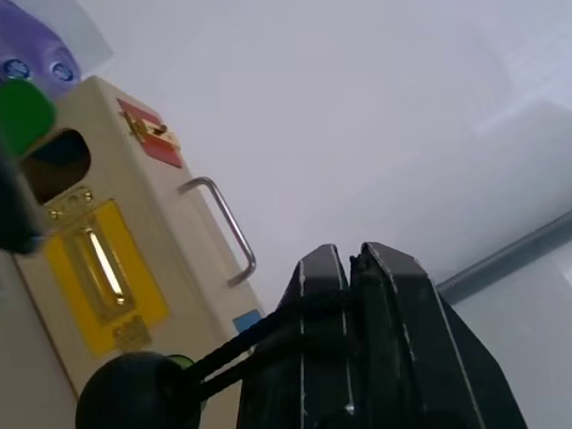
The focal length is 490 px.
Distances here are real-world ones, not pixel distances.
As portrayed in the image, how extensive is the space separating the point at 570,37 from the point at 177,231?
588 millimetres

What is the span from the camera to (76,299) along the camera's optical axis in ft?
1.243

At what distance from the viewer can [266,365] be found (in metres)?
0.069

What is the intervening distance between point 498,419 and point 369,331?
2.0cm

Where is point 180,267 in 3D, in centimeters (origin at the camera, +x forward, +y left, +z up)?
(36.9, 8.0, -4.0)

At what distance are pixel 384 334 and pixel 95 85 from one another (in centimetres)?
38.1

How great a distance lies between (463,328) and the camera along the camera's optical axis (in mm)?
70

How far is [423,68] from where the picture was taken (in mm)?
676

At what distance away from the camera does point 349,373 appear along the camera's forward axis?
6.6 cm

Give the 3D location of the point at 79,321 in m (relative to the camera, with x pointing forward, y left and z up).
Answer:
(0.378, 0.160, -0.083)

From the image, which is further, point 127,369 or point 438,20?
point 438,20

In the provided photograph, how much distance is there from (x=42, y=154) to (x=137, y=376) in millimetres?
353

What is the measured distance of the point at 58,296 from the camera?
383 mm

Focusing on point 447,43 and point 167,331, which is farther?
point 447,43

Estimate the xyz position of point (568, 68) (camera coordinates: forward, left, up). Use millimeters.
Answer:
(643, -383, 198)

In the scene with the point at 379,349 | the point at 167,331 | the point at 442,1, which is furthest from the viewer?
the point at 442,1

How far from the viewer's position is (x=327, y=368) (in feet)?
0.217

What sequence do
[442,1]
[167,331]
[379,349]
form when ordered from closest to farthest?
[379,349], [167,331], [442,1]

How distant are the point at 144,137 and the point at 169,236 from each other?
97 mm

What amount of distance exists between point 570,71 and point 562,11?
8.0cm

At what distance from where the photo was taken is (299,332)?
73mm

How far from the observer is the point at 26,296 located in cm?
39.2

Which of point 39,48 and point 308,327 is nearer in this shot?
point 308,327
